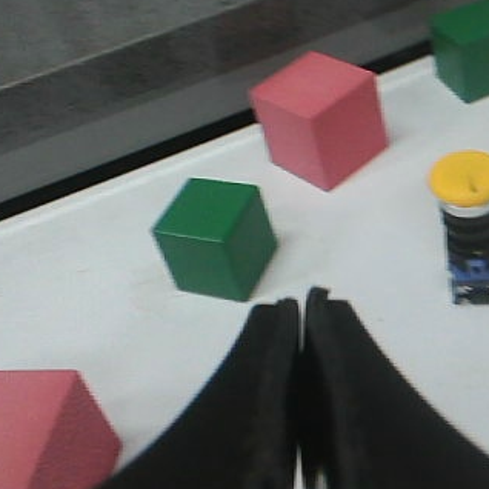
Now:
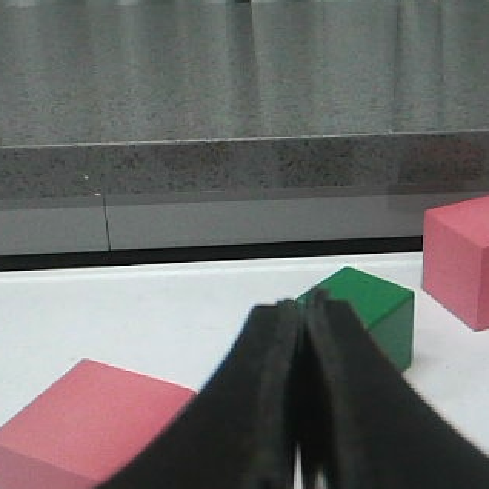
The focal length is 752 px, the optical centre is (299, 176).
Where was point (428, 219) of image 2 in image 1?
[254, 99]
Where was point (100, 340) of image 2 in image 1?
out of view
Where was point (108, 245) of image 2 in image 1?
out of view
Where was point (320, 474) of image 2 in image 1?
on the gripper
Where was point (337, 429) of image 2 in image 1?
on the gripper
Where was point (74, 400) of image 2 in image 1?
out of view
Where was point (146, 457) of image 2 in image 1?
on the gripper
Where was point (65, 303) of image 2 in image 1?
out of view
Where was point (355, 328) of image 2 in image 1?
on the gripper
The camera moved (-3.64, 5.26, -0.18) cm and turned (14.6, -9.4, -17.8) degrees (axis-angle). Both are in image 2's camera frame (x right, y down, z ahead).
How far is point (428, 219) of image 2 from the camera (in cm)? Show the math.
Match in image 1: (254, 99)
Lens distortion: small
Corrected for the turn = (254, 99) rotated by (-14.6, 9.4, 17.8) degrees = (373, 298)
Parallax in y = 298 - 219 = 79 px
Pixels from centre = 298 - 176 = 122 px
Depth = (focal length * move down - pixels from centre * move ahead) / parallax = (752 * 5.26 - 122 * (-0.18)) / 79 = (3955.52 - (-21.96)) / 79 = 3977.48 / 79 = 50.3 cm
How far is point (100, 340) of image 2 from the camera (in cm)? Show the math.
Match in image 1: out of view, so can't triangulate
Estimated depth ~ 47.3 cm
